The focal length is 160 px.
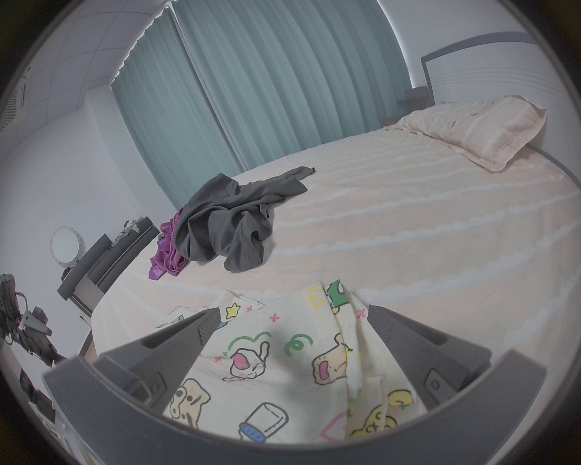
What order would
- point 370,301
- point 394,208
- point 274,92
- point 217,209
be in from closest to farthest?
1. point 370,301
2. point 394,208
3. point 217,209
4. point 274,92

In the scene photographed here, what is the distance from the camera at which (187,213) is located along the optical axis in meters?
0.309

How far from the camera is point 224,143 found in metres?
1.430

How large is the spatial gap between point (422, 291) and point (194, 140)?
2112 mm

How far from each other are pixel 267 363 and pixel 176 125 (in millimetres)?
2257

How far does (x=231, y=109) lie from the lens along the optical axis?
1195 mm

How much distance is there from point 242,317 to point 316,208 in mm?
244

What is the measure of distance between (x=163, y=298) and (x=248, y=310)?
25.7cm

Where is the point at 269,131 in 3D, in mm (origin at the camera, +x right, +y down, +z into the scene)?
(-196, -941, 1300)

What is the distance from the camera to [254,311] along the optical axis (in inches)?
5.29

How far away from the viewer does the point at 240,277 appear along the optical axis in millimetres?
240

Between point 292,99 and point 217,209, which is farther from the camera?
point 292,99

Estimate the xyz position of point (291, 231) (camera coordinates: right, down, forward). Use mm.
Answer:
(2, -2, 284)

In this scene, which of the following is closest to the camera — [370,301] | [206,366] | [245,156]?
[206,366]

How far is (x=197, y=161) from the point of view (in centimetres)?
161.9

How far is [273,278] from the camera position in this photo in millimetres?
212

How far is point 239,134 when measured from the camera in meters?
1.350

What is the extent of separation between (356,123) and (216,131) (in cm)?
135.3

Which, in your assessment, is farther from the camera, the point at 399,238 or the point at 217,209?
the point at 217,209

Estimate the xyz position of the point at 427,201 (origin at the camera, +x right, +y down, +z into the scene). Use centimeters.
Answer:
(22.1, -5.0, 20.1)

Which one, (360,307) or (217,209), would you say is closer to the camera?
(360,307)

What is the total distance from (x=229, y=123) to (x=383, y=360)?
178.5 centimetres

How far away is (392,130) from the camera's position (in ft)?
2.107
